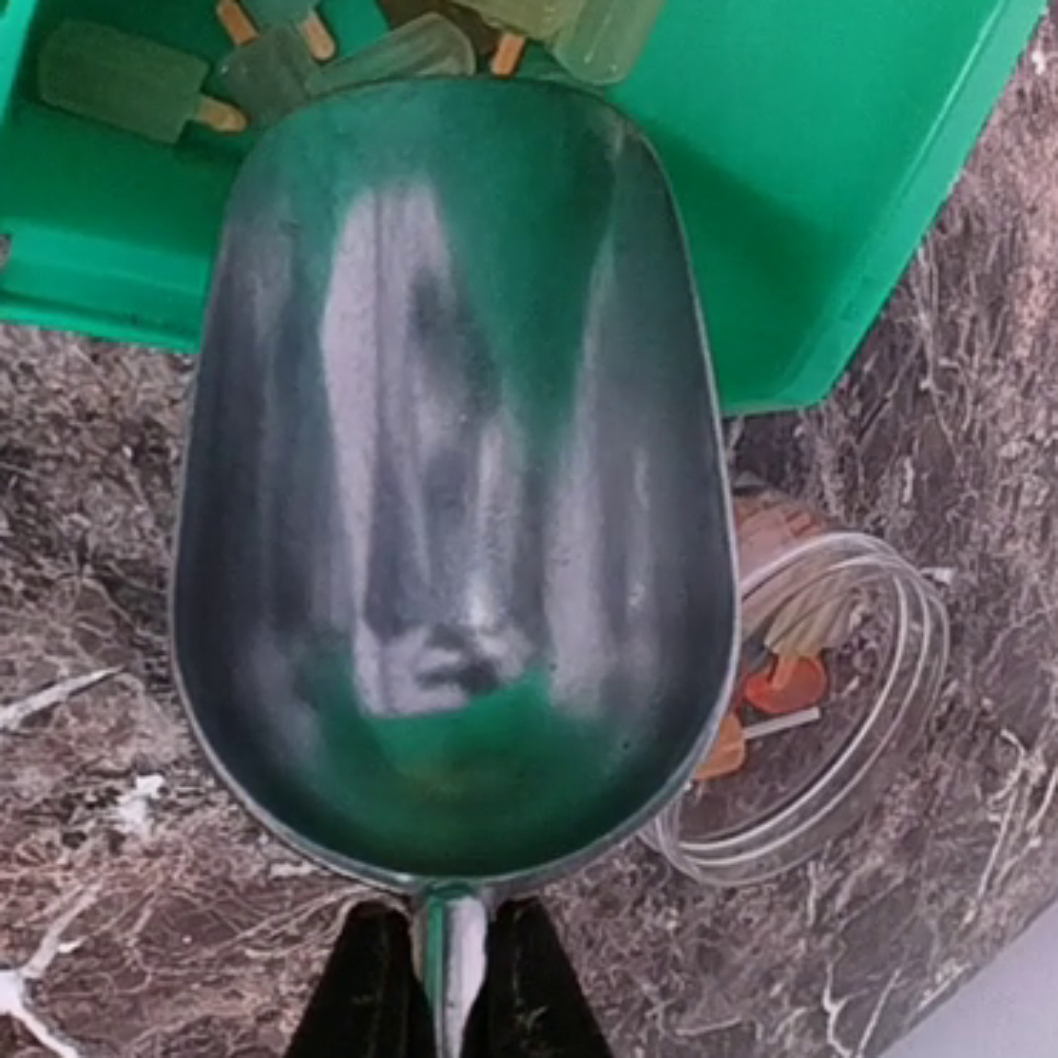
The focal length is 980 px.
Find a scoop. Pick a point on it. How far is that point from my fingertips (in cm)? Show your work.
Where the fingertips would meet: at (444, 942), depth ≈ 9.4 cm
Scoop: at (457, 614), depth ≈ 9.8 cm
Ahead = object depth − fingertip depth = 9.8 − 9.4 = 0.4 cm
Right of the fingertips ≈ 0.1 cm
Down from the fingertips ≈ -3.5 cm
Straight-line distance = √(ahead² + right² + down²) = √(0.4² + 0.1² + (-3.5)²) = 3.5 cm
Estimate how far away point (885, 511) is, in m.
0.274
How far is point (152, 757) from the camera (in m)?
0.197
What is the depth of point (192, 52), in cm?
14.6
